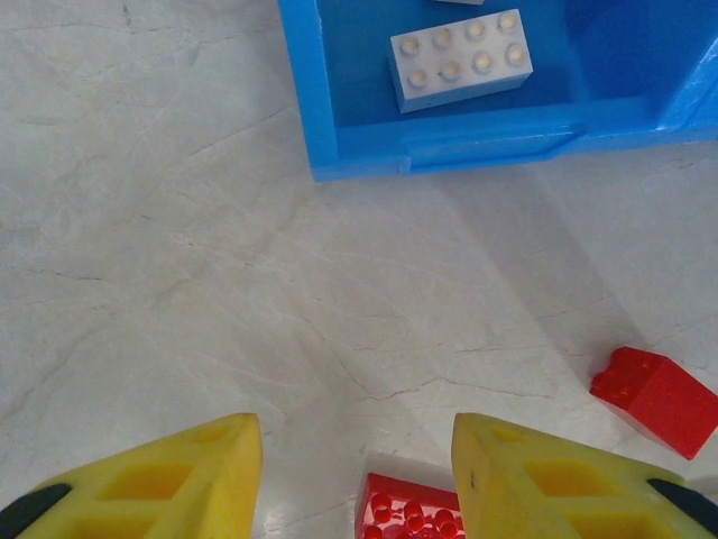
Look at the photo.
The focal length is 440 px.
1. Where should a robot be, left or right of the red lego at x=642, y=382, to pull it away from the side edge of the picture it's nearest?
Left
2. If the gripper's shell got scuffed by the red lego at x=642, y=382, which side, left or right in the camera's view, would the scuff least likely be on?
Left
3. Using clock directions with 12 straight ahead, is the bright blue plastic bin at x=624, y=78 nearer 3 o'clock or 9 o'clock for someone behind the camera facing the same way?
3 o'clock
